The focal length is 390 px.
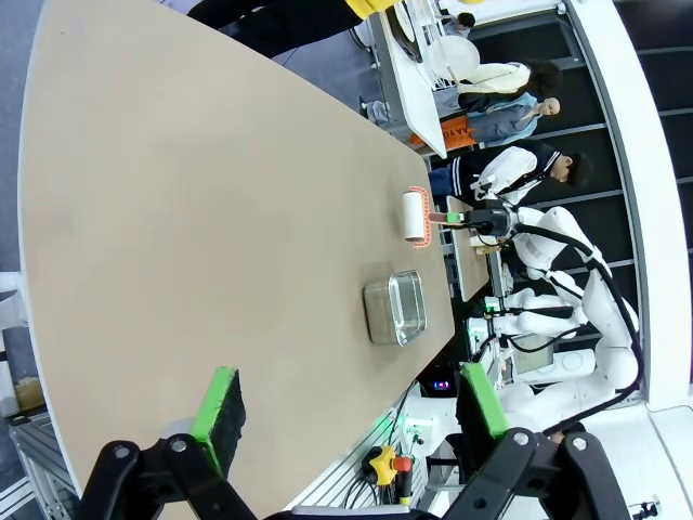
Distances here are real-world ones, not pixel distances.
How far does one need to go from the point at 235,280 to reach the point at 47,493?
903 mm

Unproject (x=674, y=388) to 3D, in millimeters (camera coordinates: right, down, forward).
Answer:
(4093, 1523, 3487)

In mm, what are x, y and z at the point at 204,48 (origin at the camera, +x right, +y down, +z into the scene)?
(-169, -261, 401)

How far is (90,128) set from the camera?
26.8cm

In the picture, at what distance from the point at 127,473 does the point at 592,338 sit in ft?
16.98

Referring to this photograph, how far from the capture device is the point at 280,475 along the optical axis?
41.0 cm

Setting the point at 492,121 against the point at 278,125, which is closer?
the point at 278,125

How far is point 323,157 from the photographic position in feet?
2.06

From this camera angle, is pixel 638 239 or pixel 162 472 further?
pixel 638 239

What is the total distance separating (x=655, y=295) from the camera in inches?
143.81

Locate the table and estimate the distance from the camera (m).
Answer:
[196, 196], 0.373 m

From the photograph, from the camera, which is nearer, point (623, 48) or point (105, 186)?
point (105, 186)

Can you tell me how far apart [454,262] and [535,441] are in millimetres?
2099

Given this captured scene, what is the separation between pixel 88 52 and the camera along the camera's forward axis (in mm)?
262

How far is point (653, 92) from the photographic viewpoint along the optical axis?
345.3 cm

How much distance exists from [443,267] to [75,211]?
3.631ft

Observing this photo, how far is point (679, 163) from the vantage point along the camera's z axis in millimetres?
3396

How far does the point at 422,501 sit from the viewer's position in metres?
1.18
